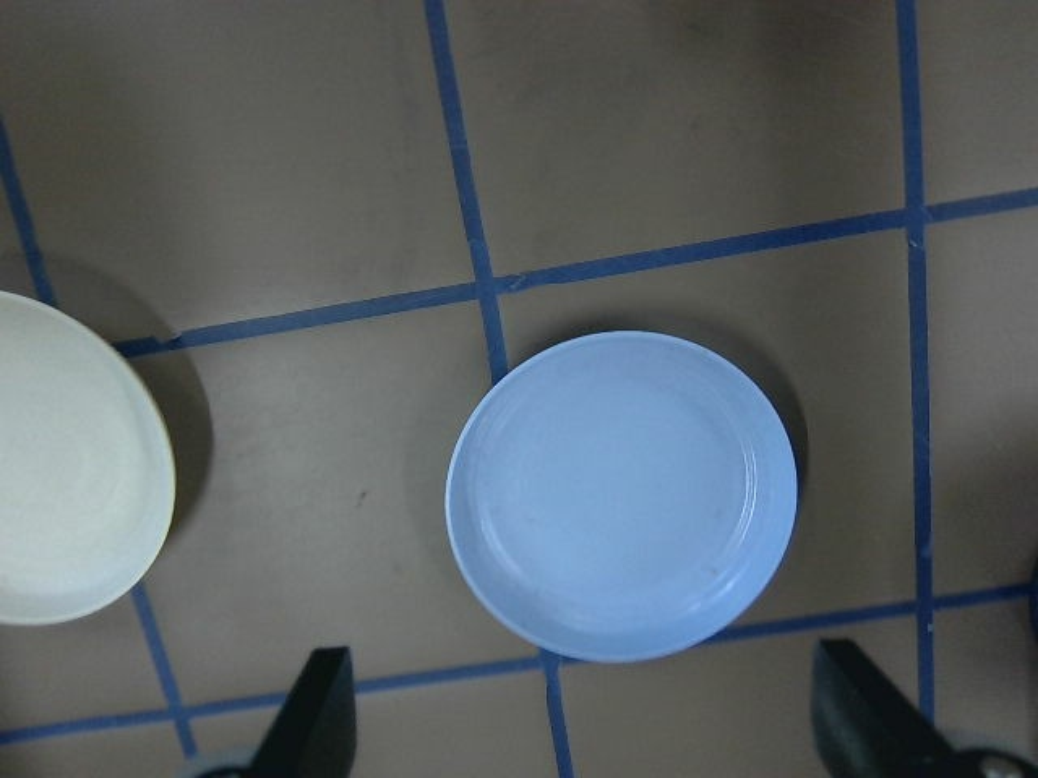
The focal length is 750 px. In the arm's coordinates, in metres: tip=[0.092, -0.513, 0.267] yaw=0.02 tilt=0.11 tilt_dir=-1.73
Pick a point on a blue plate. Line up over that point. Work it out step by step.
Blue plate: pixel (621, 478)
Spot straight below the gripper: (554, 393)
Offset right in the picture ≈ 0.040 m
Offset up in the picture ≈ -0.054 m
Picture right, in the arm's axes = (cos(yaw), sin(yaw)) = (cos(0.02), sin(0.02)) = (1.000, 0.020)
Picture up, in the arm's axes = (-sin(yaw), cos(yaw)) = (-0.020, 1.000)
Move = offset right × picture right + offset up × picture up = 0.040 × (1.000, 0.020) + (-0.054) × (-0.020, 1.000) = (0.041, -0.053) m
Target = tip + move = (0.092, -0.513) + (0.041, -0.053) = (0.133, -0.566) m
Distance to move = √(0.041² + (-0.053)²) = 0.067 m
Lined up before the move (within 0.02 m)? 0.067 ≥ 0.02, so no
